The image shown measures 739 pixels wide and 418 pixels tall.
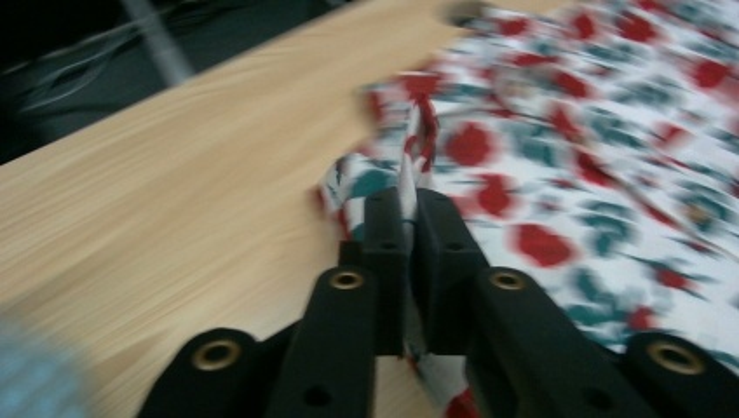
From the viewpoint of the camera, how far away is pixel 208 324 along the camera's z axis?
0.190m

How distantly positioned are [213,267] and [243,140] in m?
0.097

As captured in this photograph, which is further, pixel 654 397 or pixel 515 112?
pixel 515 112

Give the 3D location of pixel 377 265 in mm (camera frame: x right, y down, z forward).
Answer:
(2, 11, 76)

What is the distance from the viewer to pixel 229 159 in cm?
25.4

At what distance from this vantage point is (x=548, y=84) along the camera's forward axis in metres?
0.262

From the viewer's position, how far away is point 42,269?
218 millimetres

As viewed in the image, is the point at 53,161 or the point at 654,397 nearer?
the point at 654,397

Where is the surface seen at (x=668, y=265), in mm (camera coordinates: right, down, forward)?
(147, 28, 184)

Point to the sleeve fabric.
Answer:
(417,131)

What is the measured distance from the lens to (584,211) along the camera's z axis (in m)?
0.206

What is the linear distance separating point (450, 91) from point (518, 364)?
0.730ft

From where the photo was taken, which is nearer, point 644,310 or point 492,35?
point 644,310

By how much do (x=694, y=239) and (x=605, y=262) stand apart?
0.048 metres

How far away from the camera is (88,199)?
246mm

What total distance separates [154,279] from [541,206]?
0.219 meters

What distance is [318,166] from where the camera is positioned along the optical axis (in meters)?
0.243

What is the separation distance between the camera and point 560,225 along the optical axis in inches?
7.98
